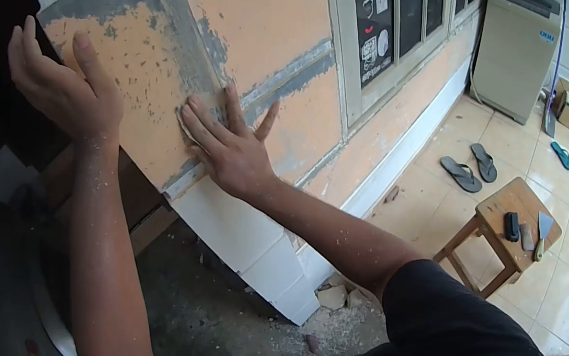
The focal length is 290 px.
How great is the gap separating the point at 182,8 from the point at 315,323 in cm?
151.8

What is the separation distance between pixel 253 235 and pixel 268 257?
5.56 inches

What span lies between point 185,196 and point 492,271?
4.746 feet

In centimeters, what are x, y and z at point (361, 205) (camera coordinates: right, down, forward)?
(34.9, 12.5, 129.3)

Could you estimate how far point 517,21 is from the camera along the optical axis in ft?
3.872

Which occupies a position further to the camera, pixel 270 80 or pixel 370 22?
pixel 370 22

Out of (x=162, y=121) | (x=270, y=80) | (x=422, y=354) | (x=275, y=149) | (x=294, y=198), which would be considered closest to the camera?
(x=422, y=354)

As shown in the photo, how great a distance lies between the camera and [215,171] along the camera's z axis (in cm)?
40.2

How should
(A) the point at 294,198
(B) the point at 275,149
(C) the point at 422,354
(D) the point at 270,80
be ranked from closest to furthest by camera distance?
(C) the point at 422,354
(A) the point at 294,198
(D) the point at 270,80
(B) the point at 275,149

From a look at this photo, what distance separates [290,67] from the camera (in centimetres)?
57.6

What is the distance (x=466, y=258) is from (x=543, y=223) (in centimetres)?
42.0

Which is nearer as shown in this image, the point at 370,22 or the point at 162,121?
the point at 162,121

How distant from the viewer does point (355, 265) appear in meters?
0.406

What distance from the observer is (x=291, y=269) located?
910mm

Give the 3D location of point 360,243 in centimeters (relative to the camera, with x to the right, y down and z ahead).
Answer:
(10.8, 9.4, 40.3)

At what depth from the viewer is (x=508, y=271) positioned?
752 mm

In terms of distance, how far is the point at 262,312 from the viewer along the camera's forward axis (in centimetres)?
149.6

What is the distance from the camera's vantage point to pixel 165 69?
12.50 inches

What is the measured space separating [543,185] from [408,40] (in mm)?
1392

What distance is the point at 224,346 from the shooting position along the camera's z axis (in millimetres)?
1391

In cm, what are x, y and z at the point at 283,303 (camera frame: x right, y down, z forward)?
(-0.6, 46.9, 102.8)

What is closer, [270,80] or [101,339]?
[101,339]

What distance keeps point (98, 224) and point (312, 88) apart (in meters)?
0.525
